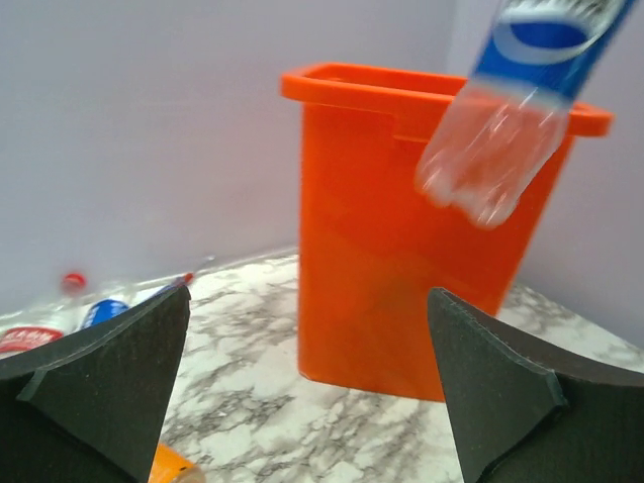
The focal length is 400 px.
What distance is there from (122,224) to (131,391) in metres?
0.613

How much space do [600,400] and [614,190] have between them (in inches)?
30.80

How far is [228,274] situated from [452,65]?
671 mm

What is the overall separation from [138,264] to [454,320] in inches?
26.70

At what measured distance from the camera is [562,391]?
0.065 metres

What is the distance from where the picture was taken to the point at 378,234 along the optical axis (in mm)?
409

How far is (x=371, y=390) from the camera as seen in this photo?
20.73 inches

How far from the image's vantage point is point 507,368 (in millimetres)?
84

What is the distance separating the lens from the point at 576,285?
75.2 cm

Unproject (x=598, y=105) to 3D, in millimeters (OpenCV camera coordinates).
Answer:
(475, -234, 673)

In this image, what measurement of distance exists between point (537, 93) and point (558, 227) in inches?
27.35

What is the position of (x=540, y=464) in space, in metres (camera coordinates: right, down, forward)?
(0.041, 0.042, 0.073)

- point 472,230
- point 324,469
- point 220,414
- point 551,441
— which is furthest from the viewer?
point 220,414

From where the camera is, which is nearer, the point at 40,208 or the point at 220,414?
the point at 220,414

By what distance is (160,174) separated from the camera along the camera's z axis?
0.648 metres

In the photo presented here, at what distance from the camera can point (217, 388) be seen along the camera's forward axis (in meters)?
0.510

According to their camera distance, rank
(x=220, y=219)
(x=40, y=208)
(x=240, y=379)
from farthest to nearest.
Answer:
1. (x=220, y=219)
2. (x=40, y=208)
3. (x=240, y=379)

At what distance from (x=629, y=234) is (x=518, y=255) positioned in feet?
1.373

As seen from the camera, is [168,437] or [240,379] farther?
[240,379]

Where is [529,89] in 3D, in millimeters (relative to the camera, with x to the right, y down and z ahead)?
(93, -68, 175)

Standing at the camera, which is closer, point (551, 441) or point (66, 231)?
point (551, 441)

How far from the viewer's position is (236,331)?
1.996 feet

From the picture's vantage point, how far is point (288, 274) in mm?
768
